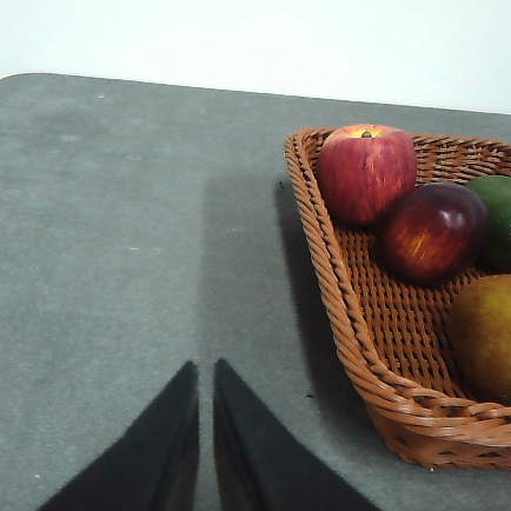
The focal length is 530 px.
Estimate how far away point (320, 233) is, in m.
0.300
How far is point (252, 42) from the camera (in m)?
0.677
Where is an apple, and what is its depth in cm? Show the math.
Pixel: (365, 171)
Edges: (366, 125), (366, 224)
Apparent size = 224 − 125 = 99 px
True size ≈ 7.1 cm
Depth = focal length × true size / apparent size = 530 × 7.1 / 99 = 38.0 cm
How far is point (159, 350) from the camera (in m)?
0.292
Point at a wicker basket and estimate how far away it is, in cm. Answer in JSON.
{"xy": [375, 353], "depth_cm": 21.1}
